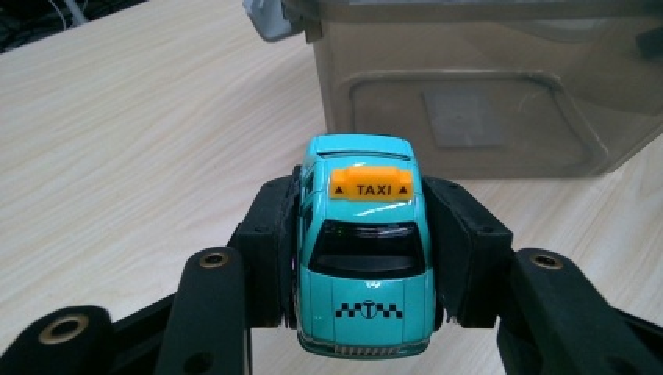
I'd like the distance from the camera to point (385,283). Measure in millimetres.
Looks like 82 mm.
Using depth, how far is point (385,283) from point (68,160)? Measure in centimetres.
~28.5 cm
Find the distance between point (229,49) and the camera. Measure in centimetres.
Somewhere near 35.0 cm.
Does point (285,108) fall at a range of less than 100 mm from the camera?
No
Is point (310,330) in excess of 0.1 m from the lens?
No
